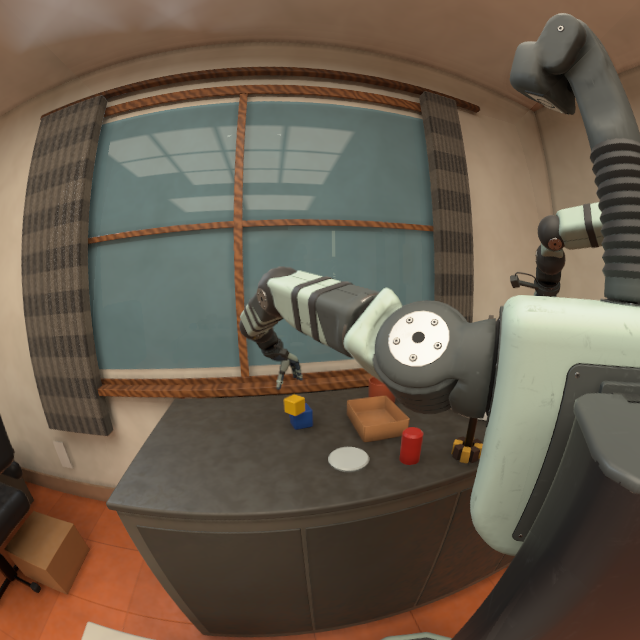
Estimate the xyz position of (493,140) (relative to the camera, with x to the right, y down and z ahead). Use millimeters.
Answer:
(1163, -1203, 1428)

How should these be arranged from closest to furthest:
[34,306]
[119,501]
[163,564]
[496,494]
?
[496,494] < [119,501] < [163,564] < [34,306]

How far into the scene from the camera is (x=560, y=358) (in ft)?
0.45

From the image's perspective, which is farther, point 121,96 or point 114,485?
point 114,485

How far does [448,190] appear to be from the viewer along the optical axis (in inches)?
50.86

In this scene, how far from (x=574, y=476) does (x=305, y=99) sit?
5.515 ft

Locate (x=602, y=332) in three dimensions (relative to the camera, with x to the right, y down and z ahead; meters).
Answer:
(0.174, 0.008, 0.117)

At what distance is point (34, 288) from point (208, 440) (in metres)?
1.28

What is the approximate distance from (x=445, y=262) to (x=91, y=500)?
8.714 feet

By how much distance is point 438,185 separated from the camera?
1281mm

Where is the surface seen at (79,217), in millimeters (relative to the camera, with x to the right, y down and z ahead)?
(-1158, -494, 989)

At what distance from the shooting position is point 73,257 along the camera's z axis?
3.318 ft

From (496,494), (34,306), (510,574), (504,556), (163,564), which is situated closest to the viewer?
(510,574)

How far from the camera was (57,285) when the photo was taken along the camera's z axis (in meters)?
1.01

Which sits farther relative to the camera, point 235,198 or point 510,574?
point 235,198

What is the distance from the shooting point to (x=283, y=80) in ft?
3.84

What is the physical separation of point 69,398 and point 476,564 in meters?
2.07

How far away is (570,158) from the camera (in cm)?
129.2

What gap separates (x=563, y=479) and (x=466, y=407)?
5.70 inches

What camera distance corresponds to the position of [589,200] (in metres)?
1.24

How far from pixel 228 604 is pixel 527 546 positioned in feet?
3.25

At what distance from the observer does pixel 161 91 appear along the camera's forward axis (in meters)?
1.05

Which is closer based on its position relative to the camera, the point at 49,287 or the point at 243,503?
the point at 243,503
